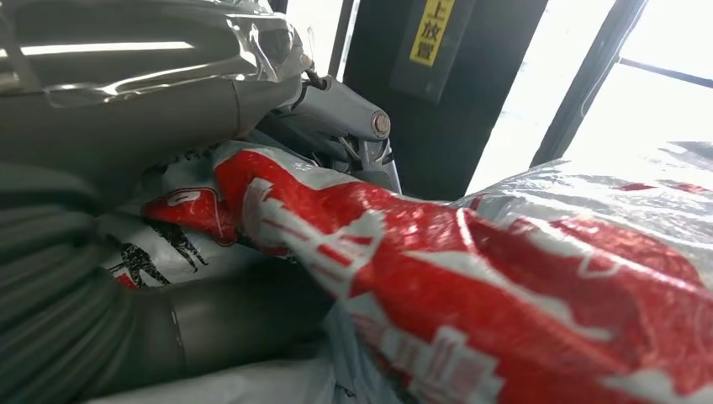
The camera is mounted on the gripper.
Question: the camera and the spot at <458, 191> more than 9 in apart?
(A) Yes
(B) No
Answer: (A)

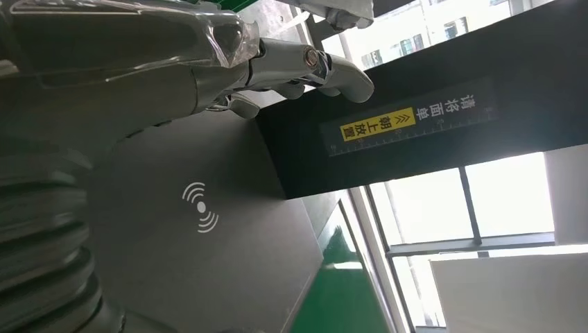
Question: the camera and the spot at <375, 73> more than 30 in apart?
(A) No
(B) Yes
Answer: (A)

